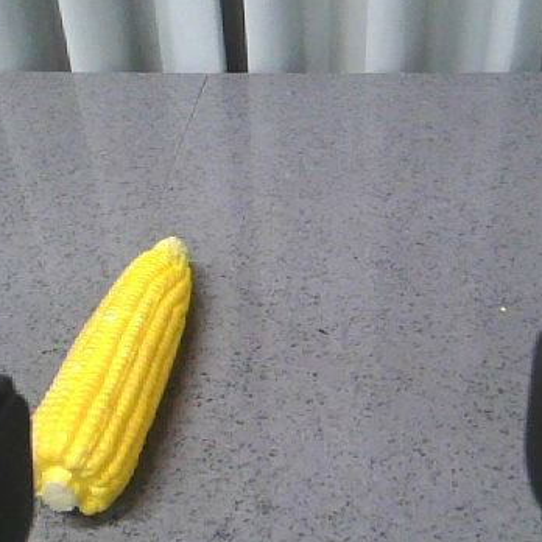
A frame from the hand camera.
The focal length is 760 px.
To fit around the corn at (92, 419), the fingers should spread 4.8 cm.
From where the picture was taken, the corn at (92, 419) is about 33.1 cm away.
